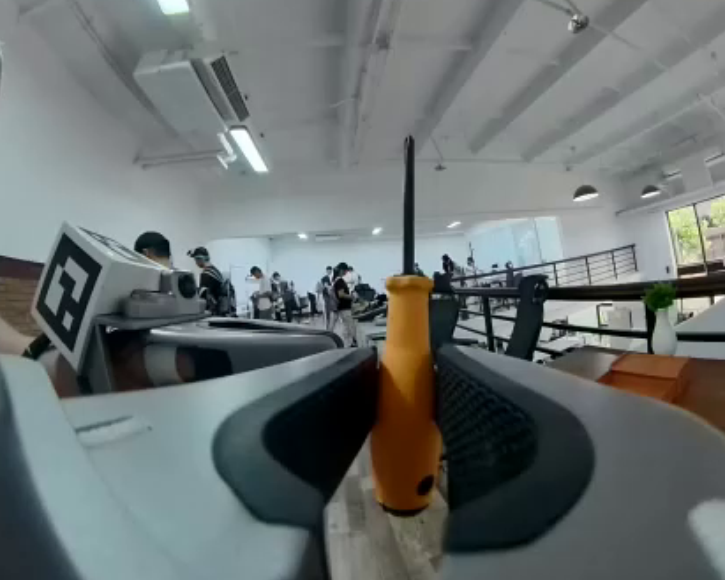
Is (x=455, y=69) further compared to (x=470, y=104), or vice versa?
(x=470, y=104)

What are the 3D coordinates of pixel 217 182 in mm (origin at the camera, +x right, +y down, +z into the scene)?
(-2974, -1990, 4864)

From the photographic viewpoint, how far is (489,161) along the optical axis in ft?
15.768

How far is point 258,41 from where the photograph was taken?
6.164 feet

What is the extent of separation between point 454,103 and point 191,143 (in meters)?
3.967

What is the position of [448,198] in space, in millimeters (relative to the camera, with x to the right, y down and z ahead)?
(1754, -1841, 5026)

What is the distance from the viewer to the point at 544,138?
4253mm

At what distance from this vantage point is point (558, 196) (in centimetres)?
504.5

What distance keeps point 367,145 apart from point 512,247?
4.031 meters

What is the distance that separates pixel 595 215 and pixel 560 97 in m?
3.889

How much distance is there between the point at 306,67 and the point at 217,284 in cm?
296.3

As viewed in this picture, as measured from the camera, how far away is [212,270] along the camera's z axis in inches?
143.49

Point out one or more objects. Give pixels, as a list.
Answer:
- orange-handled screwdriver (406,386)

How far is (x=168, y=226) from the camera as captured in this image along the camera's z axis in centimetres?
410.0

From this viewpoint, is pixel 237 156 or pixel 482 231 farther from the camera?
pixel 482 231

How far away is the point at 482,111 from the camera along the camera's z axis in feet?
11.618

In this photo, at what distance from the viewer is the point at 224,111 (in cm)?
214.4
